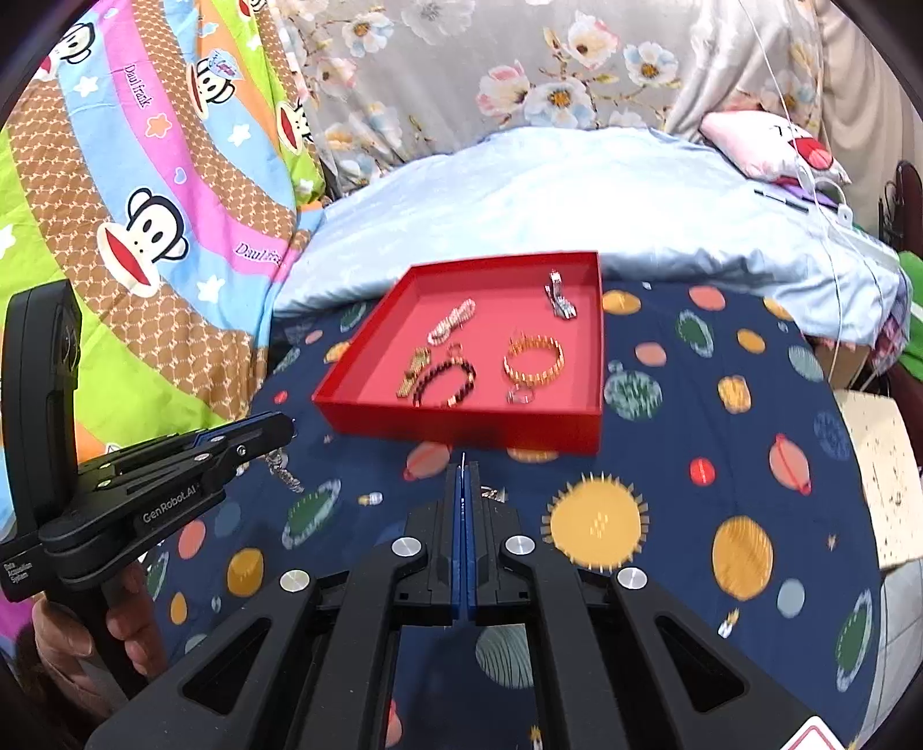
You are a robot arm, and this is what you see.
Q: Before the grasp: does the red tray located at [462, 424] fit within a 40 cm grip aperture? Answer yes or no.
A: Yes.
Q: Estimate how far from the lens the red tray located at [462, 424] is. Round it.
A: Estimated at 0.26 m.
